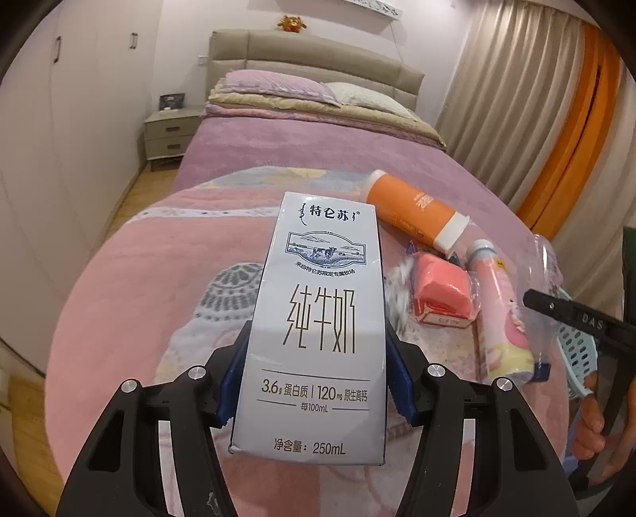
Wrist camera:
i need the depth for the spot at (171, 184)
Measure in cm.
Approximately 146.6 cm.
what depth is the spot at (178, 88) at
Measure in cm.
It's about 139.1 cm away.
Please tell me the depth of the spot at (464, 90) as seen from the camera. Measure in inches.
Depth: 66.3 in.
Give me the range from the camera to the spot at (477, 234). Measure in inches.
I'd estimate 13.1 in.
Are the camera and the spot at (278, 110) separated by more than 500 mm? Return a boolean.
true
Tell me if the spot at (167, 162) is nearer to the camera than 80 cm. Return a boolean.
false
